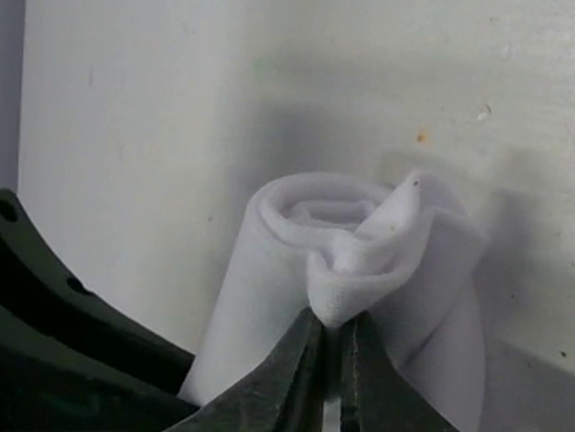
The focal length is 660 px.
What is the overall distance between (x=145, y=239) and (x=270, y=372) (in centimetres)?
24.2

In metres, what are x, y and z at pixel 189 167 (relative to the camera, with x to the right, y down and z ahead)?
(-0.042, -0.020, 0.290)

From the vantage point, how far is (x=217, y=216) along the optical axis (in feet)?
0.870

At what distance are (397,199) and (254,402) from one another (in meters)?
0.062

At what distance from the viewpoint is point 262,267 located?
150mm

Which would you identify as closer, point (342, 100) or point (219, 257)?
point (342, 100)

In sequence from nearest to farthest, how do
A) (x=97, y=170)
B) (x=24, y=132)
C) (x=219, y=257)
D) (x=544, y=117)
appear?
1. (x=544, y=117)
2. (x=219, y=257)
3. (x=97, y=170)
4. (x=24, y=132)

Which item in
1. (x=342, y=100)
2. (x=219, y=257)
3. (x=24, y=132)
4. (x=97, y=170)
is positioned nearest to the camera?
(x=342, y=100)

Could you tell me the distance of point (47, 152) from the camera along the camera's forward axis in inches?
20.90

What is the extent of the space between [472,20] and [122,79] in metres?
0.258

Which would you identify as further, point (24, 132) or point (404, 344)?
point (24, 132)

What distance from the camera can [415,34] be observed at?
0.166 m

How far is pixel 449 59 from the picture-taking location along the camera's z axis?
6.12 inches

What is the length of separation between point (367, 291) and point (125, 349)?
9.5 cm

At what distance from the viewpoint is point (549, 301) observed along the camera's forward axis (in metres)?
0.129

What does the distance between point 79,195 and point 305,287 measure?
333mm

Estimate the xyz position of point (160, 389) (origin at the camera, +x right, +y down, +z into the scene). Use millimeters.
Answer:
(-34, 47, 179)

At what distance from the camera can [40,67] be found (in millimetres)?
557

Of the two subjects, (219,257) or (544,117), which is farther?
(219,257)

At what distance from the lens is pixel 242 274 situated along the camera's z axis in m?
0.156

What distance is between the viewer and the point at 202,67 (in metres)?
0.280

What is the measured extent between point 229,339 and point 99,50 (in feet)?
0.964

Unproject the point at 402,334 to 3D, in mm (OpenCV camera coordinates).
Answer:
(25, 26, 139)
